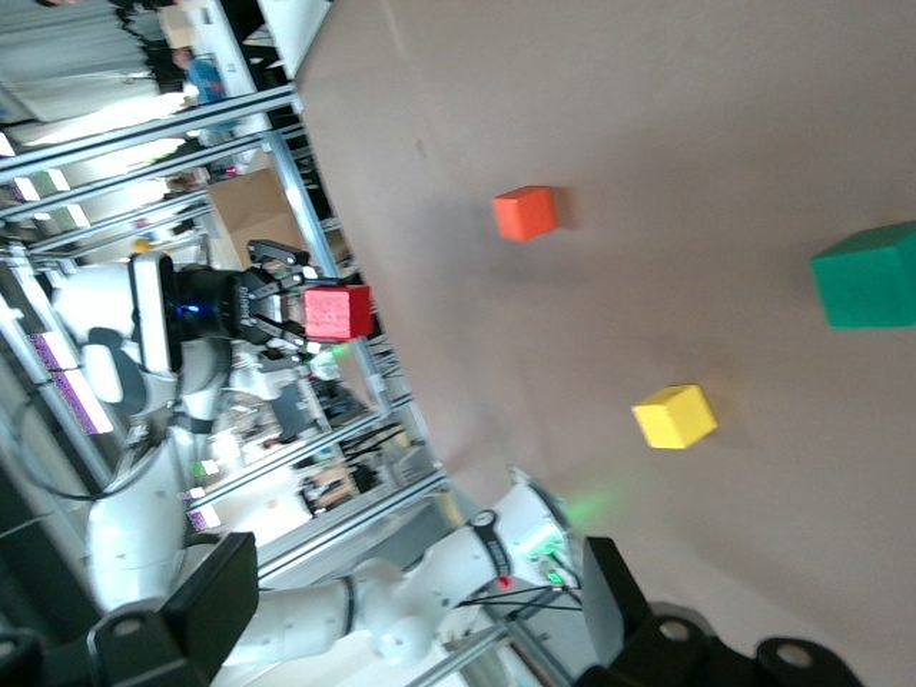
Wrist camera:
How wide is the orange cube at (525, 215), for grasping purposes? ~2.6 in
